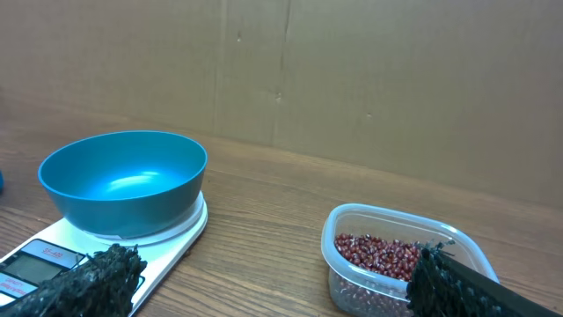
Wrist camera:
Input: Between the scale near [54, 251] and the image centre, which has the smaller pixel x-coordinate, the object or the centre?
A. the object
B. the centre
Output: A
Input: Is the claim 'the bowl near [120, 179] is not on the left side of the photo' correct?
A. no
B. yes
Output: A
